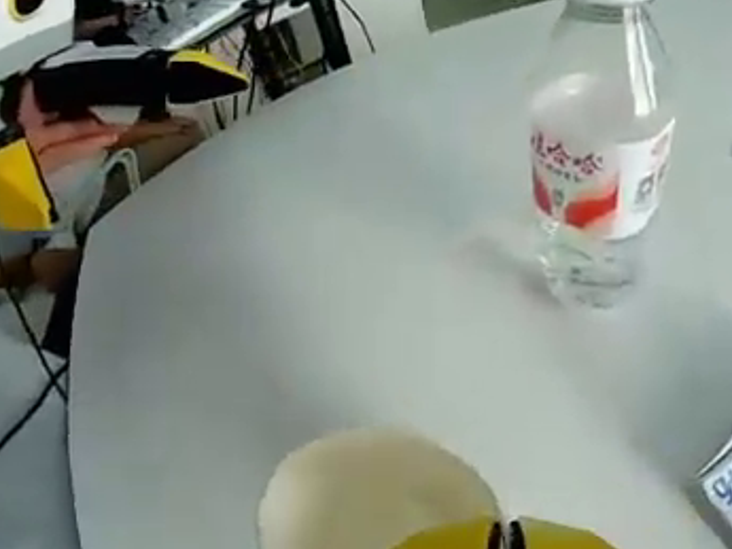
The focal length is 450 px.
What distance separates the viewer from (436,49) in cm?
51.8

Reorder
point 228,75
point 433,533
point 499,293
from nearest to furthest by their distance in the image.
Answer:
1. point 433,533
2. point 228,75
3. point 499,293

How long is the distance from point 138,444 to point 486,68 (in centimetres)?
47.0

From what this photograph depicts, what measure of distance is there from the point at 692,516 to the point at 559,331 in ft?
0.38

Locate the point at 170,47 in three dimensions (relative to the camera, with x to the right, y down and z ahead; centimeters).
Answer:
(-23.5, -24.9, 42.1)

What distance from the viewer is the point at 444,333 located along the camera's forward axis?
0.775ft

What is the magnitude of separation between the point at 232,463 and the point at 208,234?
8.57 inches

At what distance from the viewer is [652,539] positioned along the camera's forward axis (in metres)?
0.13

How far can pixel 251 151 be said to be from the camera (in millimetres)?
468

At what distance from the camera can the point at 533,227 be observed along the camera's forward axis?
26.5 cm

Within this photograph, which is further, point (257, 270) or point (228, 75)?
point (257, 270)

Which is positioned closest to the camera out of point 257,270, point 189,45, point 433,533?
point 433,533

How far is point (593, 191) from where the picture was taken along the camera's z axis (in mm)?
152

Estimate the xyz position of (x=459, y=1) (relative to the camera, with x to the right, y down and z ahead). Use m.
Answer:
(0.614, -2.344, 3.255)

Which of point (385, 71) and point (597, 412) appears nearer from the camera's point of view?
point (597, 412)

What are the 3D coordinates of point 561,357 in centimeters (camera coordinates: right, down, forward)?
(9.5, 4.1, 20.3)

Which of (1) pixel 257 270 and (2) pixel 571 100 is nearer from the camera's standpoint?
(2) pixel 571 100

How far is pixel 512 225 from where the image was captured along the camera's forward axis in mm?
272

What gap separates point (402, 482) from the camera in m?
0.11

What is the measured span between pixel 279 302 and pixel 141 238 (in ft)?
0.79

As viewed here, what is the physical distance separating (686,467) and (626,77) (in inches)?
6.47

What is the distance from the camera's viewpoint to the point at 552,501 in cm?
16.0

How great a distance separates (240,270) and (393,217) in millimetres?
122
